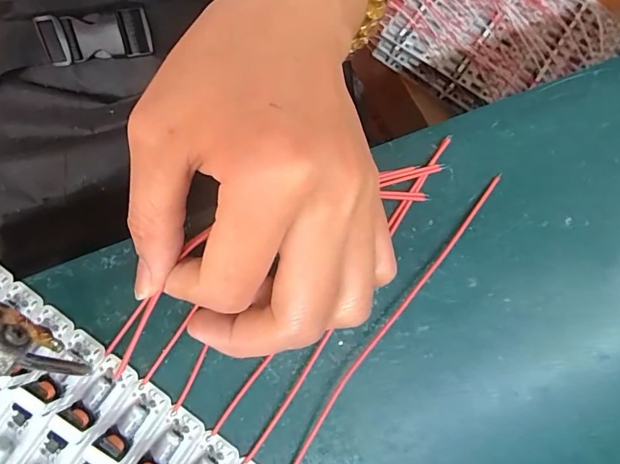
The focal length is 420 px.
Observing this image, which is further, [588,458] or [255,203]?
[588,458]

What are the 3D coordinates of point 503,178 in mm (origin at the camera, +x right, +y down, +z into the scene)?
(77, -22, 177)

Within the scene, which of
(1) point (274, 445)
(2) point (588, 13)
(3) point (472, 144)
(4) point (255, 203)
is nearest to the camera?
(4) point (255, 203)

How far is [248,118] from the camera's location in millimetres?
105

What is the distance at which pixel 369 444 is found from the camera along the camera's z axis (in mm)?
156

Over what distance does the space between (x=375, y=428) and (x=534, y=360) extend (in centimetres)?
6.5

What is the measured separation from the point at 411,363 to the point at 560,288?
6.5 centimetres

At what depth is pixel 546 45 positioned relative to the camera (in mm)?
500

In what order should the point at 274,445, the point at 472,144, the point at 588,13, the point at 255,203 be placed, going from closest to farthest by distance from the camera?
the point at 255,203 < the point at 274,445 < the point at 472,144 < the point at 588,13

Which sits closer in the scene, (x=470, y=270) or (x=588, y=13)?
(x=470, y=270)

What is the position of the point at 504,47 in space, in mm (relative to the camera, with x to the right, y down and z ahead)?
(221, -213, 499)

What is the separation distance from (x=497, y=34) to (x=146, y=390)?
53.4cm

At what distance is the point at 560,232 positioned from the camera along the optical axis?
0.577ft

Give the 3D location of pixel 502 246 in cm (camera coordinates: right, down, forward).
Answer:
(7.5, 0.6, 17.3)

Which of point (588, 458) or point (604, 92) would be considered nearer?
point (588, 458)

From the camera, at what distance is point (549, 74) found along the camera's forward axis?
0.486 metres

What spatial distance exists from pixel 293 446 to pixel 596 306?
12.6cm

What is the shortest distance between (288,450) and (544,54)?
20.38 inches

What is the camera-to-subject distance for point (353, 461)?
15.4 cm

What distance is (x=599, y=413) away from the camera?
16.7cm

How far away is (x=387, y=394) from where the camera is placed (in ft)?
0.521

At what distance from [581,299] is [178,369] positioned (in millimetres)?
155

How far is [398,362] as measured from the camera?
0.162 metres
